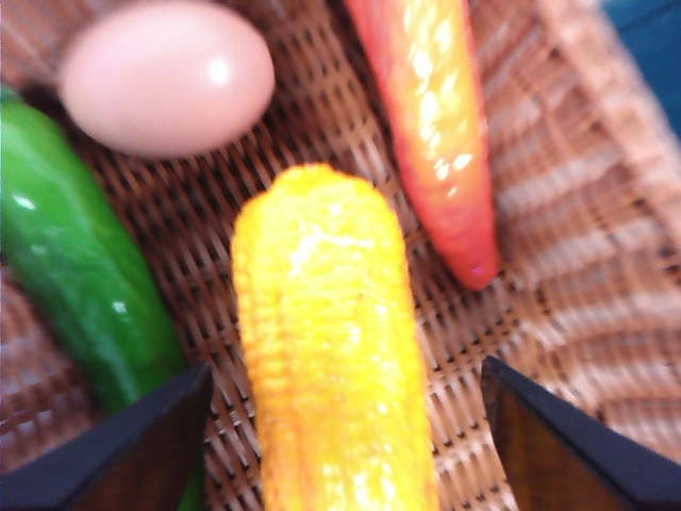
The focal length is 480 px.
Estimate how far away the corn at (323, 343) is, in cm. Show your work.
Actual span ≈ 4.7 cm
Edge pixels: (244, 355), (417, 331)
Span in pixels = √((417 - 244)² + (355 - 331)²) = 175 px
Depth = focal length × actual span / span in pixels = 480 × 4.7 / 175 = 12.9 cm
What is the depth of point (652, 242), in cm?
12.6
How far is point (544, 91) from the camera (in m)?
0.136
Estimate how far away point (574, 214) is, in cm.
14.2
